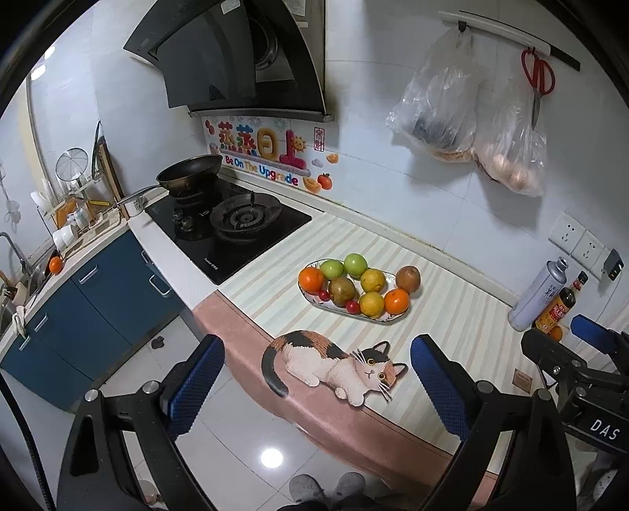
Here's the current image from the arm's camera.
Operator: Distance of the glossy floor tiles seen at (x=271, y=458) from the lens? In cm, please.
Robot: roughly 85.9 cm
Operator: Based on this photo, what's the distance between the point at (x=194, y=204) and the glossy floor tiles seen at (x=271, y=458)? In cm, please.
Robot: roughly 119.8 cm
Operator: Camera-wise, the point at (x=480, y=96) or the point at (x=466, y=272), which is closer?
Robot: the point at (x=480, y=96)
